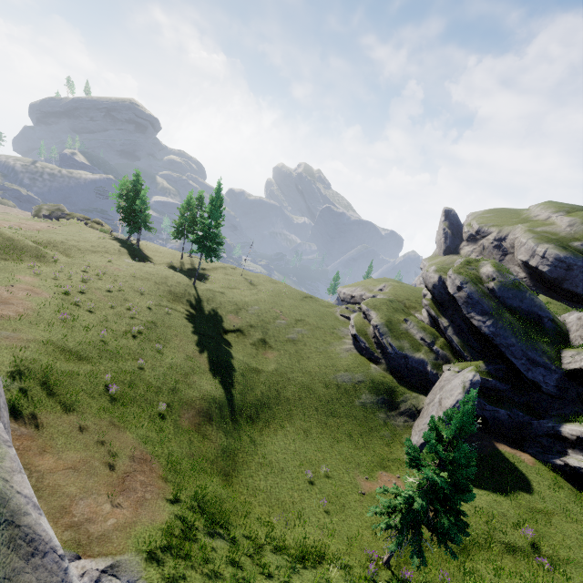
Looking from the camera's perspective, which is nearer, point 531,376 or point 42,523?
point 42,523

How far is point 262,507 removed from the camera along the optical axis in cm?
1842

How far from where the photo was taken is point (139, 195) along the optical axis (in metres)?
51.5

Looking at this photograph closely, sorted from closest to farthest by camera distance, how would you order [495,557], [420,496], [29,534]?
[29,534] < [420,496] < [495,557]

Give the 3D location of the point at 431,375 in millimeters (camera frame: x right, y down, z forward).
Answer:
(15440, 9304, 32188)

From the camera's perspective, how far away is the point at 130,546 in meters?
10.8

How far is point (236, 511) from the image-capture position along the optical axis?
55.5 feet

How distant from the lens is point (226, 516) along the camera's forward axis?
50.4 feet

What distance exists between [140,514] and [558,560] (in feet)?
76.9

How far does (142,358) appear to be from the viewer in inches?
936

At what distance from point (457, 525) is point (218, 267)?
53.7 metres

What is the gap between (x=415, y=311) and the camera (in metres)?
43.3

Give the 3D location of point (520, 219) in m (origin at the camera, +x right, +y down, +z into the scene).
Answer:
(47.06, -14.88, 59.88)

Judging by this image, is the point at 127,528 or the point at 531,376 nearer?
the point at 127,528

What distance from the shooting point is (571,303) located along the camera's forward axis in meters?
45.9

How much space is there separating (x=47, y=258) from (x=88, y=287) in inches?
326

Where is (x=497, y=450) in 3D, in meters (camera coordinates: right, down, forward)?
(17.97, 13.85, 25.39)

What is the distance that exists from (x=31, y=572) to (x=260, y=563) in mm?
13229

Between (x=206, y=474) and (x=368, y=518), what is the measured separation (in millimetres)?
10904

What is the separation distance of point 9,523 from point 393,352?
35367 mm

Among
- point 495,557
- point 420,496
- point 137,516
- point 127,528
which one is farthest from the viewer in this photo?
point 495,557

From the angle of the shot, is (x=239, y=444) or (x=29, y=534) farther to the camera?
(x=239, y=444)

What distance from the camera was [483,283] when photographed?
32156 millimetres
